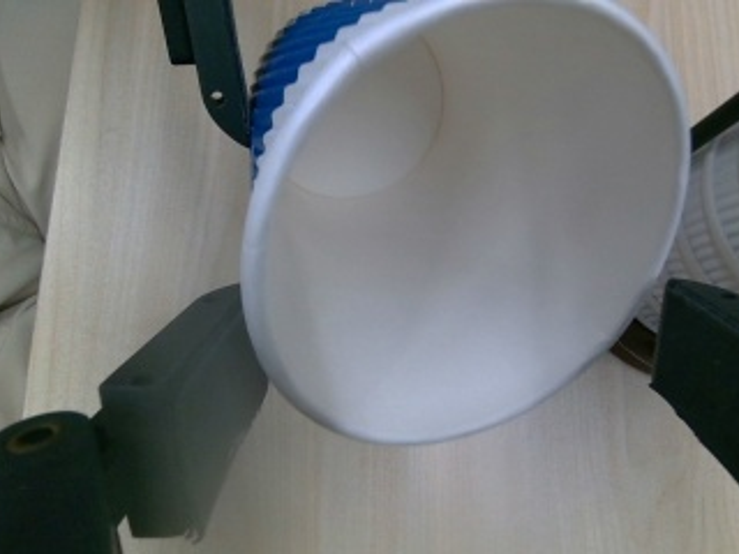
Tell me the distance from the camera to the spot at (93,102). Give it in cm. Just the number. 21.2
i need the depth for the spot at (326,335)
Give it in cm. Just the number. 10.4
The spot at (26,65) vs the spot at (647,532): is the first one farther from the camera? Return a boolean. true
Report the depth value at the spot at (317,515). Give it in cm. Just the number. 18.7
